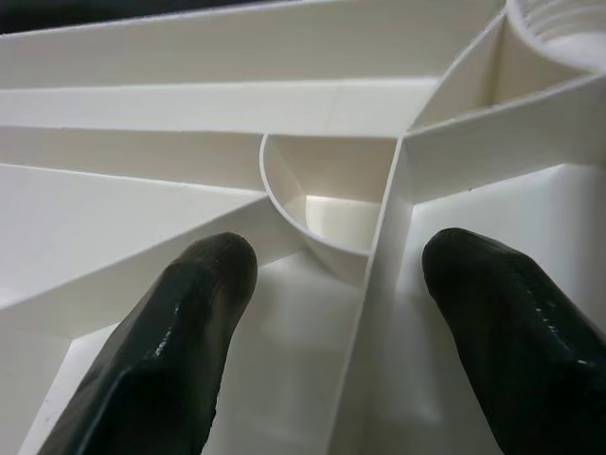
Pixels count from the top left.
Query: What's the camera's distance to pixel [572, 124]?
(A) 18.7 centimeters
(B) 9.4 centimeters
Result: B
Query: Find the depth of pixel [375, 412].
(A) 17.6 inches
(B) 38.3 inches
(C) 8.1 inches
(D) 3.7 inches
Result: D
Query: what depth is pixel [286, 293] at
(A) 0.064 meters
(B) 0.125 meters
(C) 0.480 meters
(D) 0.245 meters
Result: B
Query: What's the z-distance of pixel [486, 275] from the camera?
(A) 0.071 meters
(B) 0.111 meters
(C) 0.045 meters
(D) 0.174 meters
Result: A
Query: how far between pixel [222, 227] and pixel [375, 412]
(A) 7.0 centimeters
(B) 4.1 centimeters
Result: A
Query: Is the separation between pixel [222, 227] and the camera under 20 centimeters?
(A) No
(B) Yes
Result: B
